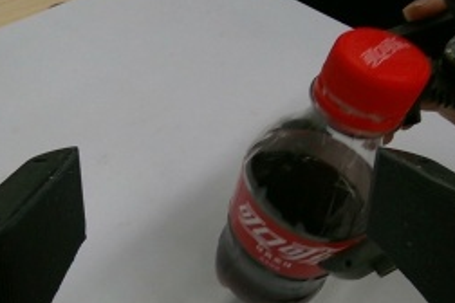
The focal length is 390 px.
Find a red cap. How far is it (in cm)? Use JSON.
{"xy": [371, 80], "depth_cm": 11.3}
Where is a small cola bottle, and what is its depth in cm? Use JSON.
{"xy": [297, 213], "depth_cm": 15.3}
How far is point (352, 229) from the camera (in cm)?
15.4
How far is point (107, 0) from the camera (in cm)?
47.4
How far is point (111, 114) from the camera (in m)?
0.357
